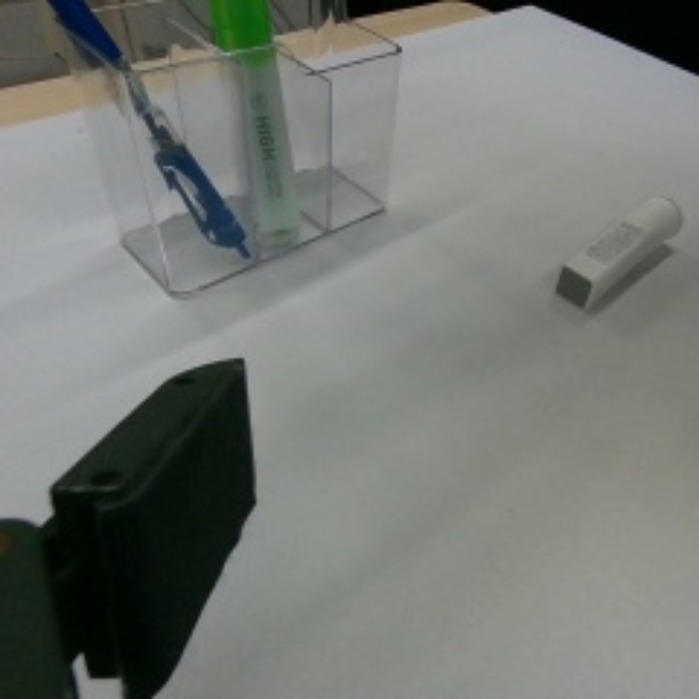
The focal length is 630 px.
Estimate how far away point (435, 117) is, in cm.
43.2
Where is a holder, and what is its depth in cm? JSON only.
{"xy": [353, 132], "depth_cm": 29.4}
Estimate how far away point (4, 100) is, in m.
0.427
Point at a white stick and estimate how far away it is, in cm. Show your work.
Location: (621, 251)
Opposite edges: (604, 234), (635, 269)
Size in the image = sqrt((635 - 604)**2 + (269 - 234)**2) = 47 px
Actual size ~ 2.4 cm
Depth = focal length * actual size / size in the image = 630 * 2.4 / 47 = 32.2 cm
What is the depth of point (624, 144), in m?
0.439
